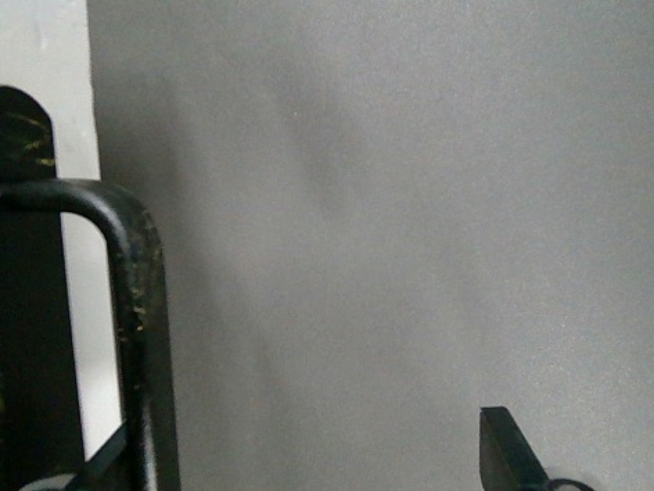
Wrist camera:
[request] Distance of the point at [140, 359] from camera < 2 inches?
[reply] Nope.
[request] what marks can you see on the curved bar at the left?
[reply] it has scuffed, yellowish worn spots and scratches.
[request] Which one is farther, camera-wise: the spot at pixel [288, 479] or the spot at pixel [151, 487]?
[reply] The spot at pixel [288, 479].
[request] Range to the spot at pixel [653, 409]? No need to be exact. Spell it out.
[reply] Eleven inches.
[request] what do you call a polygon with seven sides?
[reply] a seven-sided polygon is called a heptagon.
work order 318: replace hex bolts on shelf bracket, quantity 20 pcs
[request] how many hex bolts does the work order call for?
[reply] it calls for 20 pcs.
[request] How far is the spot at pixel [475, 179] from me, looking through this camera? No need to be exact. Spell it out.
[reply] Ten inches.
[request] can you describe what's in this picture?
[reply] most of the view is a plain grey surface with soft shadows on it, next to a white strip at the upper left. a black bent bar with worn spots comes in from the left, and a small dark piece pokes in at the bottom right.
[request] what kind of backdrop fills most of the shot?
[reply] a plain, smooth-looking grey surface
